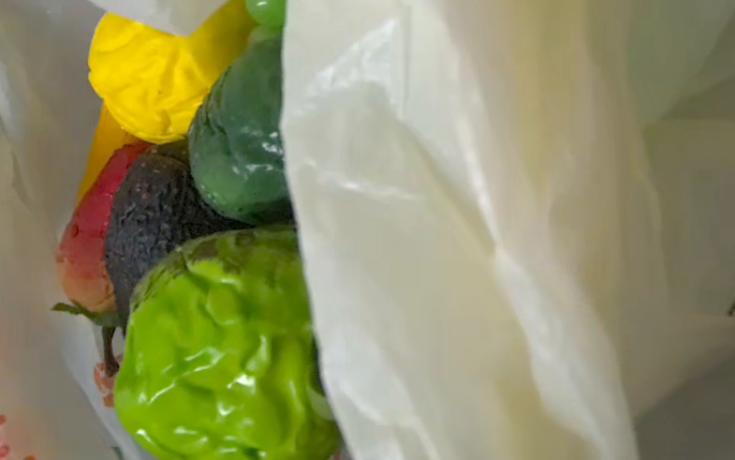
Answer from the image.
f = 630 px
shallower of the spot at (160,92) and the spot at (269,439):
spot at (269,439)
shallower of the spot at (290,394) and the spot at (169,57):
spot at (290,394)
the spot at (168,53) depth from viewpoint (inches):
7.8
